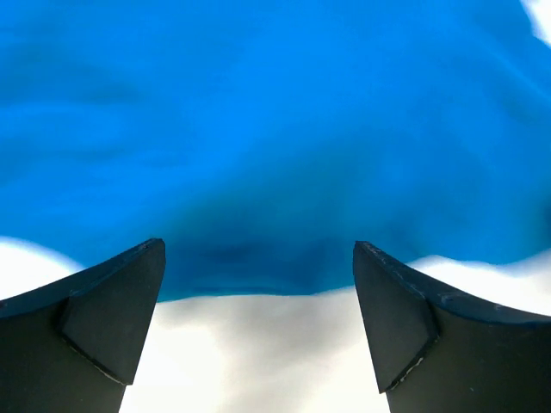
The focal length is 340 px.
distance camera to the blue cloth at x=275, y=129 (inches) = 7.8
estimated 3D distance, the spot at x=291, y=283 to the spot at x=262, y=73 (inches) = 5.1
